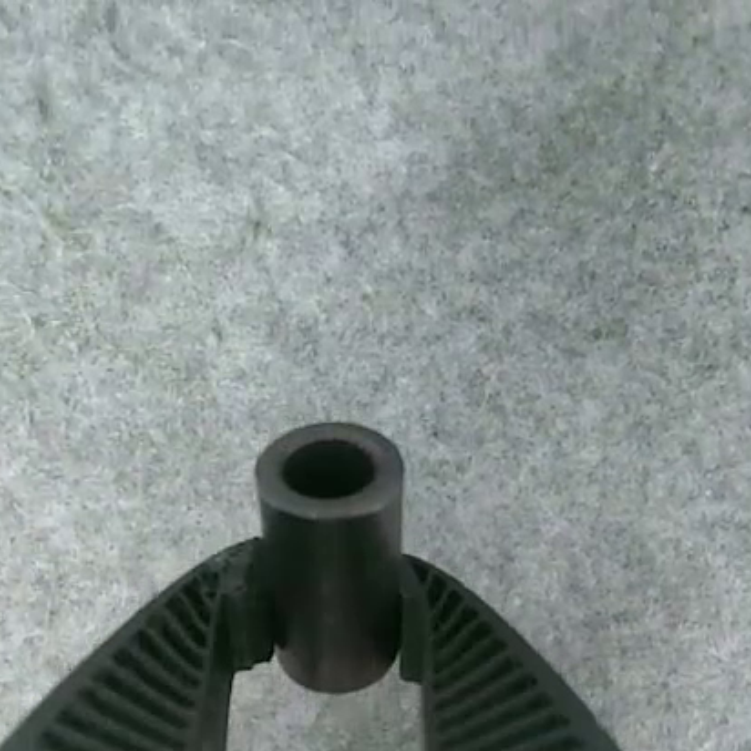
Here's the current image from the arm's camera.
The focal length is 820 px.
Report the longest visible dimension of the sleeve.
Approx. 4.4 centimeters.

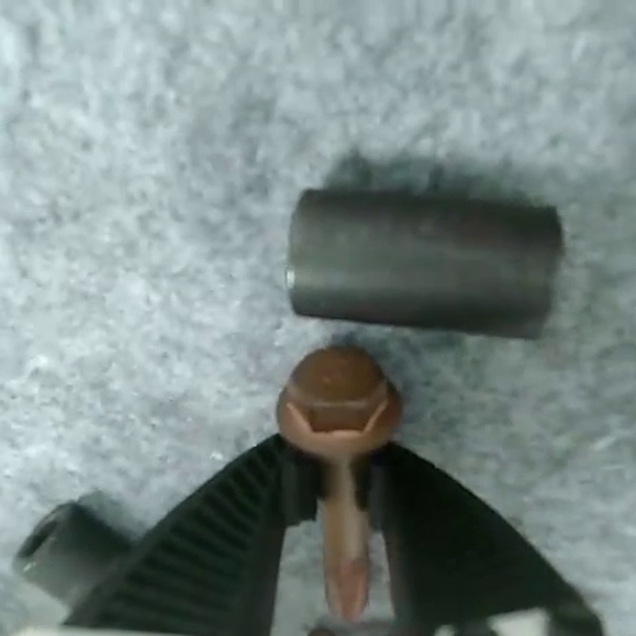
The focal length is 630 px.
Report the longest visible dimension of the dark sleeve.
Approx. 3.7 centimeters.

